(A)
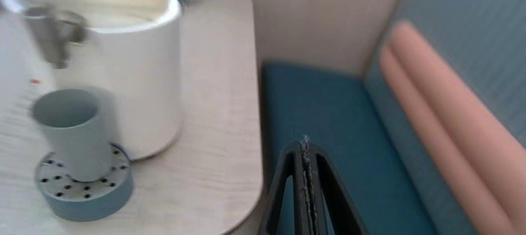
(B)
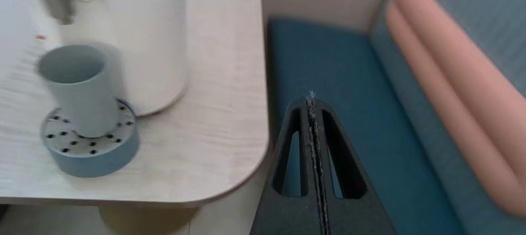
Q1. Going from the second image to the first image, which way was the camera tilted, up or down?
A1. Up

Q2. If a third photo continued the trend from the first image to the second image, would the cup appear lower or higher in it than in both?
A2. Higher

